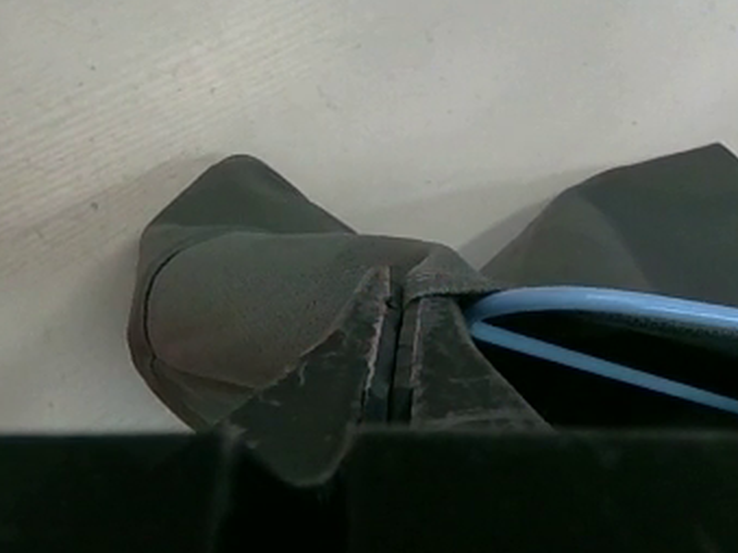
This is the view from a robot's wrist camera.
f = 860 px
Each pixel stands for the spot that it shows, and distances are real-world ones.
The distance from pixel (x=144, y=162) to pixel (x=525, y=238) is 8 in.
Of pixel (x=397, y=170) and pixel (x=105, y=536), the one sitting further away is pixel (x=397, y=170).
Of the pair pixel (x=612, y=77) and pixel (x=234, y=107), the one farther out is pixel (x=612, y=77).
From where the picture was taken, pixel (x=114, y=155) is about 15 in away.
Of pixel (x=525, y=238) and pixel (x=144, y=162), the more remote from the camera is pixel (x=525, y=238).
